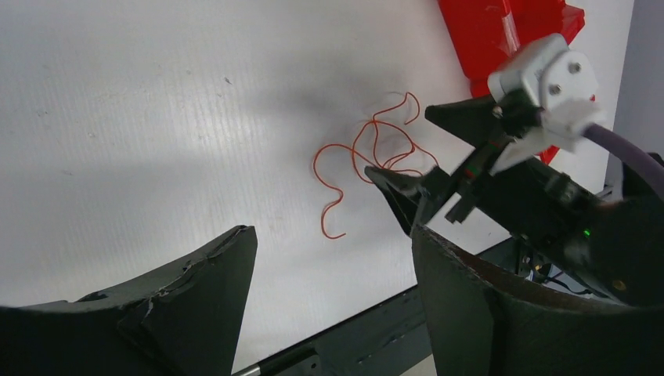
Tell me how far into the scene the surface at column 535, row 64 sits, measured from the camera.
I'd say 17.6 cm.
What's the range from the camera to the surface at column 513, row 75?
It's roughly 18.2 cm from the lens.
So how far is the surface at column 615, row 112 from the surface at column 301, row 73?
My estimate is 74.6 cm.
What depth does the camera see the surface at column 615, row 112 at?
71.0 cm or so.
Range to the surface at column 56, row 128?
I'd estimate 21.4 cm.
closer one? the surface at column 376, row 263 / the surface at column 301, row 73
The surface at column 301, row 73 sits closer.
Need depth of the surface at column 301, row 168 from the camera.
It's roughly 31.9 cm from the lens.
